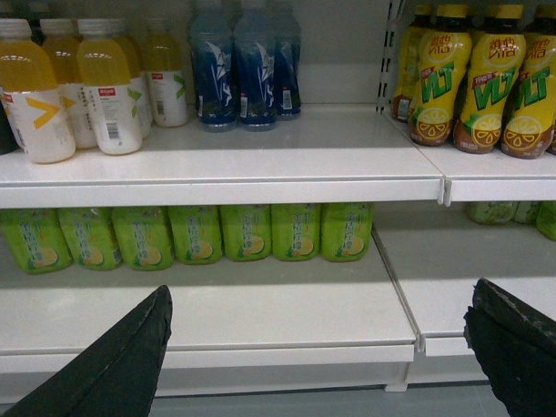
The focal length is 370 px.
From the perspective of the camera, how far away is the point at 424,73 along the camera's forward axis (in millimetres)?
550

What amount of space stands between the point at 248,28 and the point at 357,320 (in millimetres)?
517

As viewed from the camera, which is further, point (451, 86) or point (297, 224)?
point (297, 224)

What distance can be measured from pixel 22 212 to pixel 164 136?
28.7cm

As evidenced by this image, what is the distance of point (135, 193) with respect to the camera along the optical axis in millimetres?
479

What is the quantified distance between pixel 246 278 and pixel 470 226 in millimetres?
541

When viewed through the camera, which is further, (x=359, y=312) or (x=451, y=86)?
(x=359, y=312)

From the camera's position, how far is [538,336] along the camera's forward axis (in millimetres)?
75

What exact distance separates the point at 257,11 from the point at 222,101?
0.15 m

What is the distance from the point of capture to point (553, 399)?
0.231ft

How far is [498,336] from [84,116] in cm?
61.1

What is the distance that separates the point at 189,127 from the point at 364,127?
322 millimetres

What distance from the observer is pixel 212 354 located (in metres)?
0.57

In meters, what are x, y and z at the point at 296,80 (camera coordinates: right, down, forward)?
(0.035, -0.243, 0.692)

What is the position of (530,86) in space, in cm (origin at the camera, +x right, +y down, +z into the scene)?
(35.3, -17.2, 50.2)

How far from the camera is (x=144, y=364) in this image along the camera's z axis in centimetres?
8.3

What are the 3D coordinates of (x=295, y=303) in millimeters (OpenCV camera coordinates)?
(31, 170, 648)

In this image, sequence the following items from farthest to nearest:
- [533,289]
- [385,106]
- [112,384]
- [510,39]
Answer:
[385,106] → [533,289] → [510,39] → [112,384]

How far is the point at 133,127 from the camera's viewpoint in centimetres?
54.8

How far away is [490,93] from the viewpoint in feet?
1.69

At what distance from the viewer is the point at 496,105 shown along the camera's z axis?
522 mm

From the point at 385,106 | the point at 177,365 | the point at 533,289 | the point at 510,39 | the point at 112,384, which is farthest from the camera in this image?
the point at 385,106

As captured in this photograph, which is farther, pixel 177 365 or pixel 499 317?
pixel 177 365
